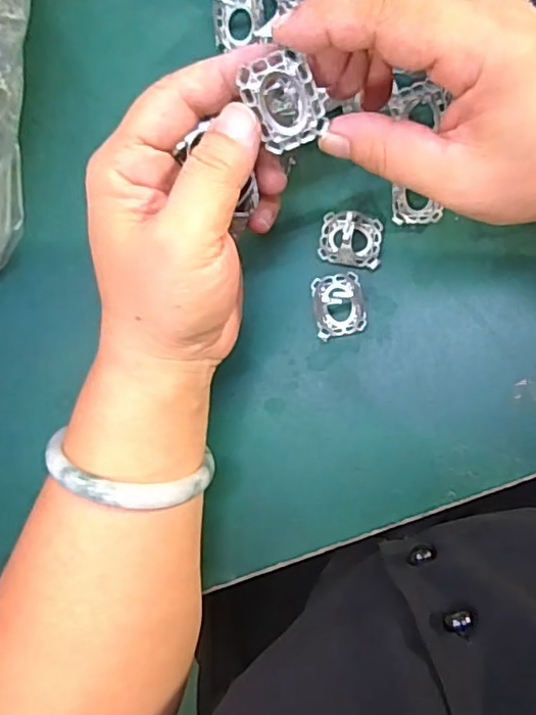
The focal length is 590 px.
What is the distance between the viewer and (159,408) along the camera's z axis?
237 mm

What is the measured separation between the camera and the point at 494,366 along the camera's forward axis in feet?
0.934

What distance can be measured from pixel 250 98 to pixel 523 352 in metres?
0.174

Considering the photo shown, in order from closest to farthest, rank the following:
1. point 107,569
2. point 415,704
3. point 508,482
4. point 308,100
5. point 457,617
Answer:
point 415,704 < point 457,617 < point 308,100 < point 107,569 < point 508,482

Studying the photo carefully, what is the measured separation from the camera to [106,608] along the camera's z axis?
0.797ft

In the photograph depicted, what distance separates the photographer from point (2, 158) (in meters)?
0.307

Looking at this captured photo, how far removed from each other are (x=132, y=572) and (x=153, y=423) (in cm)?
6.3

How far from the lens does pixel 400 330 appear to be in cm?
29.3

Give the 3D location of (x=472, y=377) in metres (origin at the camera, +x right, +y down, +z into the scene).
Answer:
(0.103, 0.010, 0.286)

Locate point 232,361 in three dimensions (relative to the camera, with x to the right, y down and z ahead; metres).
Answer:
(-0.017, 0.002, 0.308)

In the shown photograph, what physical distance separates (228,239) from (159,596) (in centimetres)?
15.0

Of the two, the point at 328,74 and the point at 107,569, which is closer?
the point at 328,74

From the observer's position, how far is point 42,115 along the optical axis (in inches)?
12.96

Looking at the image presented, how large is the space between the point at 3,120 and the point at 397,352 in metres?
0.218

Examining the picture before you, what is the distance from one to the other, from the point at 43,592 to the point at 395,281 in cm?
20.8

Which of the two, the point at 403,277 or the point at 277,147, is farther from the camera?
the point at 403,277

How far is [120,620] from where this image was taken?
0.802ft

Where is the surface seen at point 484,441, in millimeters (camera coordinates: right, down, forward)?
(109, 42, 282)

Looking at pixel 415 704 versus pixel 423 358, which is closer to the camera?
pixel 415 704

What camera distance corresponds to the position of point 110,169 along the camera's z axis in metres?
0.220

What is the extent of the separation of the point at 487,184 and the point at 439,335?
0.336ft

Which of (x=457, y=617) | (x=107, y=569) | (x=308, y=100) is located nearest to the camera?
(x=457, y=617)

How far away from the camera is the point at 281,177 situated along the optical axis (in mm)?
242
